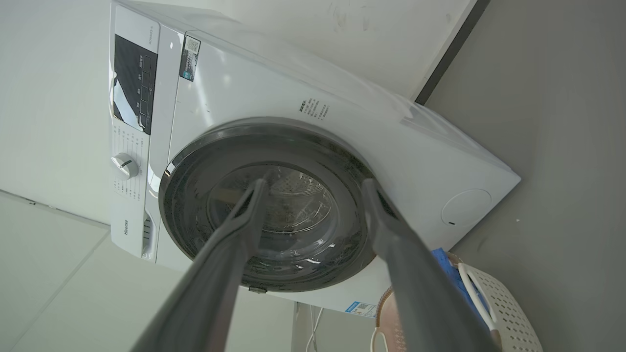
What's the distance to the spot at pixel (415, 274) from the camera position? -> 2.7 in
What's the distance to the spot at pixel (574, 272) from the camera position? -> 15.3 in
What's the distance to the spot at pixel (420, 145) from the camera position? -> 17.9 in
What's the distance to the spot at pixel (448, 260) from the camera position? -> 17.4 in
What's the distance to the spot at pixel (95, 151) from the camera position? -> 45.4 in
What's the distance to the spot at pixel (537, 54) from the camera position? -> 23.2 in
